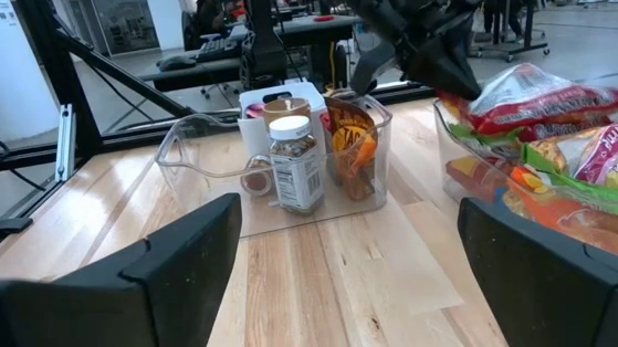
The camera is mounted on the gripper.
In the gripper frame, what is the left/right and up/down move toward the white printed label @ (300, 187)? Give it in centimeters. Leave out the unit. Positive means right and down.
[-3.2, 12.1]
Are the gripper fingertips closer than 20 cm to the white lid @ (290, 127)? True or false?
false
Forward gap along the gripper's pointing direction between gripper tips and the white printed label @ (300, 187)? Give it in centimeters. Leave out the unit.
26.0
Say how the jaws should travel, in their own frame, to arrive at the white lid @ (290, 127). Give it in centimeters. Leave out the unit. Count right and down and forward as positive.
[-4.2, 5.6, 27.2]
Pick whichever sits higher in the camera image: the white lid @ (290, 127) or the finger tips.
the white lid @ (290, 127)
